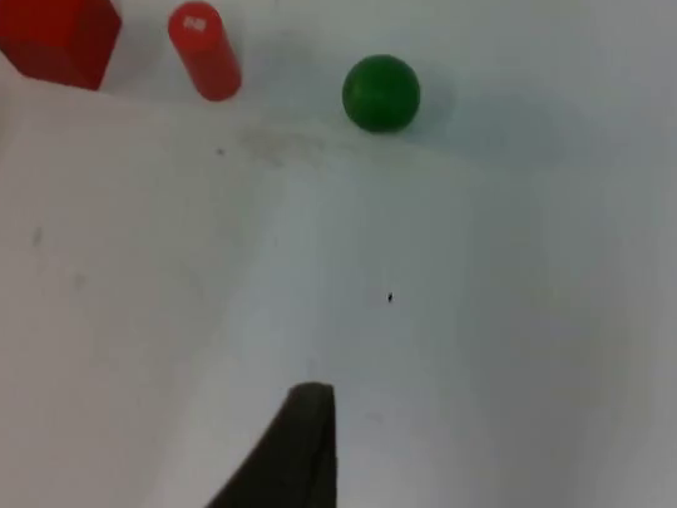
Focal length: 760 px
[request] With zero at the image's left edge, would a horizontal ruler reading at the block at 53,21 exceed one at the cylinder at 198,37?
[reply] No.
[request] If the cylinder at 198,37 rolls and bumps the block at 53,21, does the block at 53,21 get pushed left or right as the camera sees it?
[reply] Left.
